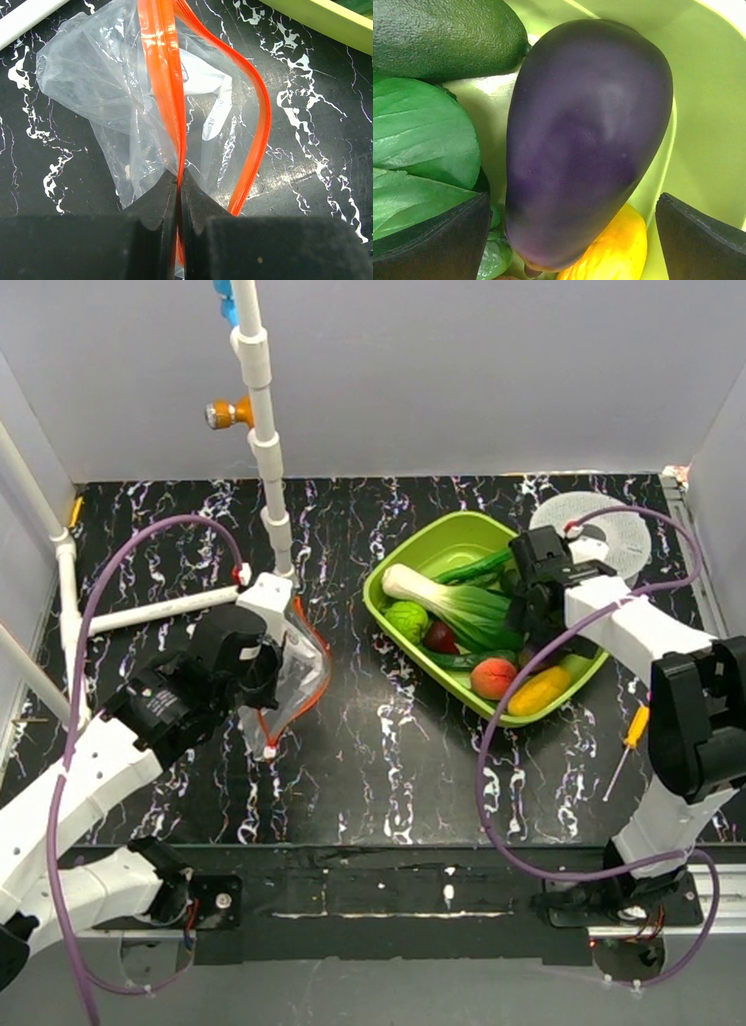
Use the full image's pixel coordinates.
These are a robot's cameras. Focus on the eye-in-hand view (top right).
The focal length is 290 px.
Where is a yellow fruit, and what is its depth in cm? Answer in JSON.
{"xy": [603, 273], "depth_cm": 16.6}
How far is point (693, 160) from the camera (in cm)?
16.3
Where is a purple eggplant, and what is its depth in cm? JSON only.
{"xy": [587, 139], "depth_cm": 10.6}
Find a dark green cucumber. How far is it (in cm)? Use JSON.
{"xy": [413, 35], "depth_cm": 11.5}
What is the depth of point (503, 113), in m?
0.175
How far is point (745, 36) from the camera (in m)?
0.104
